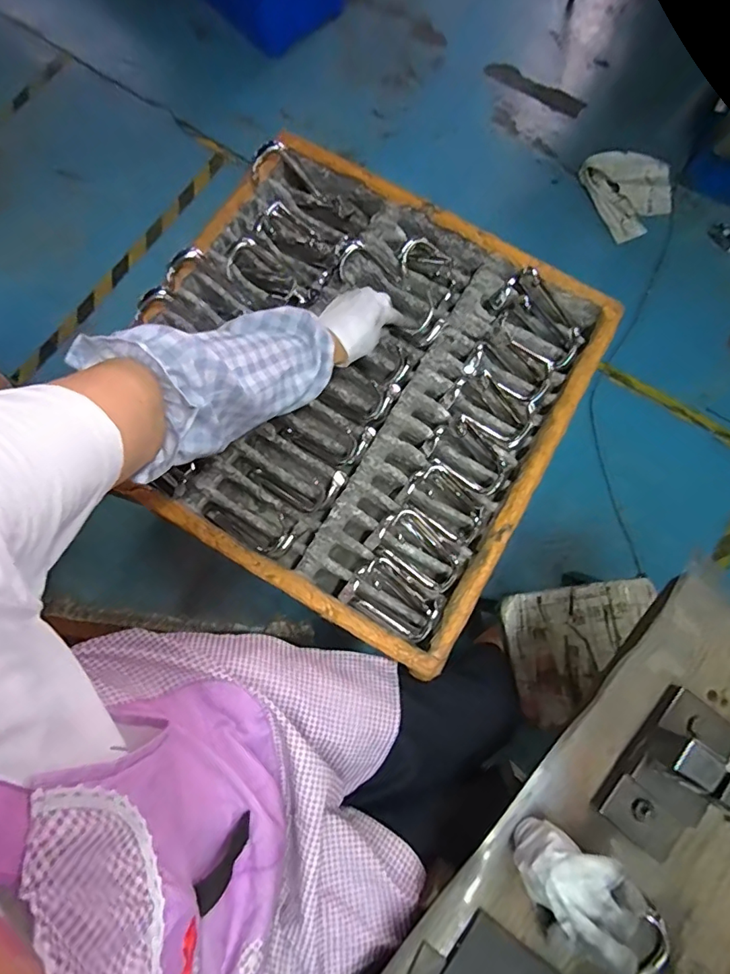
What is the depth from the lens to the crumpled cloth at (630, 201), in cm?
149.8
